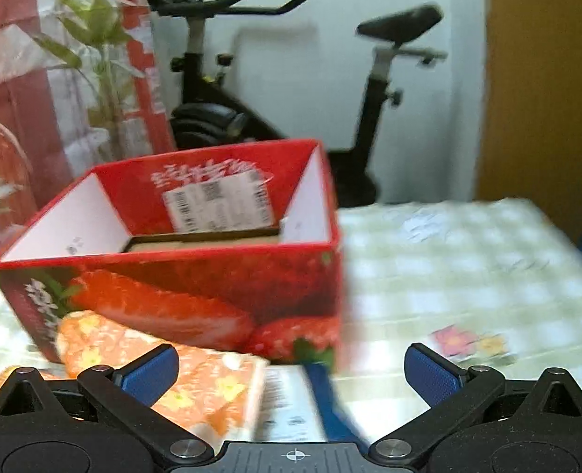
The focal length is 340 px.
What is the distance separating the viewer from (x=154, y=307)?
9.25 inches

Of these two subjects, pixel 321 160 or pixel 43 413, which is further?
pixel 321 160

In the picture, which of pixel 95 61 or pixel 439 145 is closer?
pixel 95 61

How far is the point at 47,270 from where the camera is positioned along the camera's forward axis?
22.1 centimetres

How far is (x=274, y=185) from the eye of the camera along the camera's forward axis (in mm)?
423

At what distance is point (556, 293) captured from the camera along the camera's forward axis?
0.311 meters

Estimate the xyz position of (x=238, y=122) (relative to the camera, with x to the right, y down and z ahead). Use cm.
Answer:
(-16.5, -36.2, 105.7)

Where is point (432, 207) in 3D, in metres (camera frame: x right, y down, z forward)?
(0.221, -0.048, 0.516)

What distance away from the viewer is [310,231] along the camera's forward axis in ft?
0.928

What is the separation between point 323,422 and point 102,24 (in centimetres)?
97.0

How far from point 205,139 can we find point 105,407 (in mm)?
1130

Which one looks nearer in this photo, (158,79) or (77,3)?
(77,3)

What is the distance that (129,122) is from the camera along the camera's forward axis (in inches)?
33.84

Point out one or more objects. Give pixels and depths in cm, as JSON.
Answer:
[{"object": "blue-and-white flat pack", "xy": [308, 399], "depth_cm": 20.5}]

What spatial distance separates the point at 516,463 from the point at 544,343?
0.305m

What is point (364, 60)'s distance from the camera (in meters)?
1.111

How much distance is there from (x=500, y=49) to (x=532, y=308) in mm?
482

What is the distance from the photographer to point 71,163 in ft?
2.281
